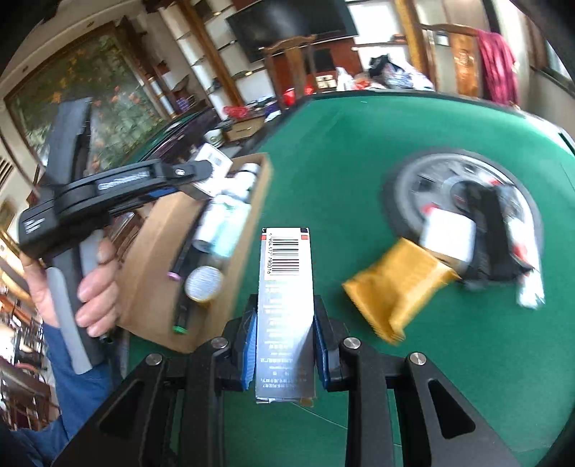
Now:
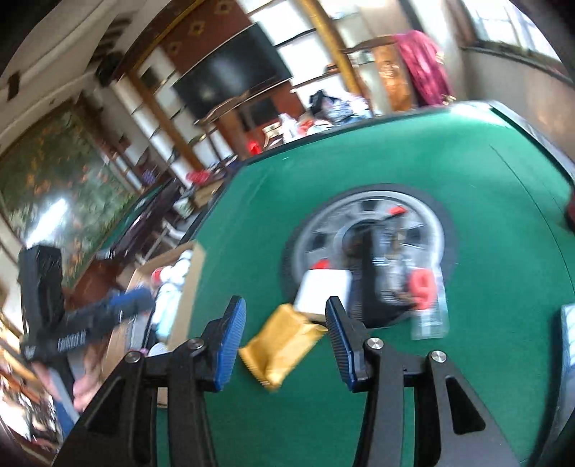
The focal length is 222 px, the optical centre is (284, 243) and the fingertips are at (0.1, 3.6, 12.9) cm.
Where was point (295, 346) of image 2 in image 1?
[424, 288]
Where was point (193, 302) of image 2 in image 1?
[258, 221]
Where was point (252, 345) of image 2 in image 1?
[363, 281]
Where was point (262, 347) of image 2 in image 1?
[382, 285]
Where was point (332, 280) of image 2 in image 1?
[458, 225]
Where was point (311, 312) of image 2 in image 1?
[440, 252]
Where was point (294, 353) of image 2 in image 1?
[422, 297]
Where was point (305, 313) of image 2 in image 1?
[433, 252]
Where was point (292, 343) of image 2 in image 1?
[422, 284]
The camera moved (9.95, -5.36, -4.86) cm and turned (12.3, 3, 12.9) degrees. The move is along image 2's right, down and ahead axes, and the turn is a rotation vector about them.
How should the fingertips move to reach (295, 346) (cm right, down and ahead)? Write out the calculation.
Same point in image 1: (424, 288)
Lens distortion: too large to triangulate
Depth ≈ 18.9 cm
Right of the camera ≈ 1.0 cm
Down from the camera ≈ 9.5 cm
Offset = (right, down, depth) − fingertips = (1.0, 9.5, 18.9) − (0.1, 3.6, 12.9) = (0.9, 5.9, 6.0) cm
Would closing now pinch that exact spot? no
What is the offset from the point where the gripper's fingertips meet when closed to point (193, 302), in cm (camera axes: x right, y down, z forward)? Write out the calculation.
Same point in image 1: (258, 221)
Lens distortion: too large to triangulate
Depth ≈ 33.5 cm
Right of the camera ≈ -15.1 cm
Down from the camera ≈ 9.7 cm
Offset = (right, down, depth) − fingertips = (-15.1, 9.7, 33.5) − (0.1, 3.6, 12.9) = (-15.2, 6.1, 20.6) cm
Would closing now pinch that exact spot? no
